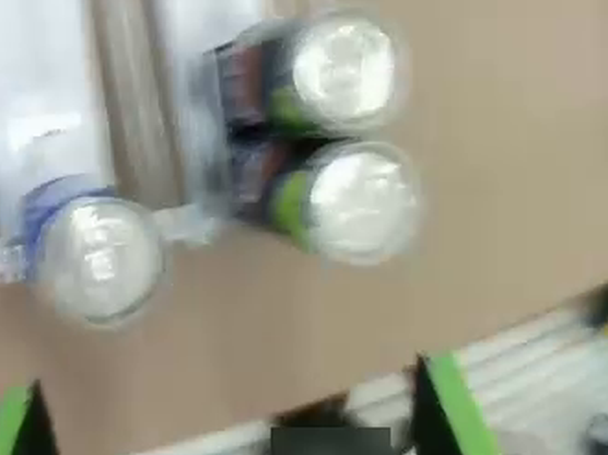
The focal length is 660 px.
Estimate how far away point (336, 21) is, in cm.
27.0
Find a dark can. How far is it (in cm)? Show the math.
Pixel: (347, 198)
Opposite edges: (323, 255), (328, 142)
Apparent span = √((328 - 323)² + (255 - 142)²) = 113 px
True span ≈ 4.8 cm
Depth = focal length · true span / apparent span = 660 · 4.8 / 113 = 28.0 cm
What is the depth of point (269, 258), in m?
0.432
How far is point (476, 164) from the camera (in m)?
0.485
